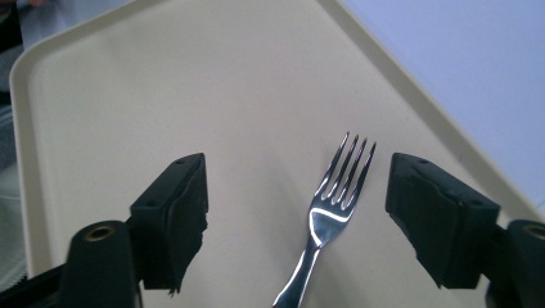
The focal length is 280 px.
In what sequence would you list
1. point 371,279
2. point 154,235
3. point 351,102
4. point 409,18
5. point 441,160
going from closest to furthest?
point 154,235, point 371,279, point 441,160, point 351,102, point 409,18

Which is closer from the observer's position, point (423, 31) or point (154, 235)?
point (154, 235)

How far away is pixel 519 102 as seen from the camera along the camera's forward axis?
7.17 inches

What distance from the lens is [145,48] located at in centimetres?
23.8

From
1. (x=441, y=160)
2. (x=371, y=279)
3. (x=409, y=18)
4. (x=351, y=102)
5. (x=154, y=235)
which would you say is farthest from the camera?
(x=409, y=18)

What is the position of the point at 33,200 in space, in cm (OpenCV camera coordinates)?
(-16.2, 3.1, 18.8)

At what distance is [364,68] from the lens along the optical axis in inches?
8.04

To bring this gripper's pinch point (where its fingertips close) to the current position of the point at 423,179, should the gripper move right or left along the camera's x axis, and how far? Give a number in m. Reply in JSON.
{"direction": "right", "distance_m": 0.035}

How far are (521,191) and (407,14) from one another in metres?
0.151

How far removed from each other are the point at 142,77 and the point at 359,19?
0.573 ft

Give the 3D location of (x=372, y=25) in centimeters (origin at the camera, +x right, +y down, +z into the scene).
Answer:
(8.1, -10.4, 22.2)

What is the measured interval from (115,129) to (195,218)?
0.526 ft

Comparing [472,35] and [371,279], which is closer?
[371,279]

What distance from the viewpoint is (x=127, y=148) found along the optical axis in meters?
0.202

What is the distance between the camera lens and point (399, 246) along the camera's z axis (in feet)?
0.517

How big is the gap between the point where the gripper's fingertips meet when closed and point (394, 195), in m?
0.038

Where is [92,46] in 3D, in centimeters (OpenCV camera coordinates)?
(-15.8, -9.6, 24.6)

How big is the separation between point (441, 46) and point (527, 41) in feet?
0.187

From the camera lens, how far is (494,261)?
6.5cm

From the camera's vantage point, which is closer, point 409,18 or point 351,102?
point 351,102

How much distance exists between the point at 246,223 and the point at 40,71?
9.05 inches

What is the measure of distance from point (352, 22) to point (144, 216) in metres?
0.205

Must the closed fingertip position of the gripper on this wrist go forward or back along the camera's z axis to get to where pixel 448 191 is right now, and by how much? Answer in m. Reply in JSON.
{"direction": "back", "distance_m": 0.040}

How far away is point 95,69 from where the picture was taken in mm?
235

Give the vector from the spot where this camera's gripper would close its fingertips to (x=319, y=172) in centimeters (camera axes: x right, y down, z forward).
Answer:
(2.2, 0.3, 6.7)

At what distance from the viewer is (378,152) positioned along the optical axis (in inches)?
7.07

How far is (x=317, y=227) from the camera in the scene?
165 mm
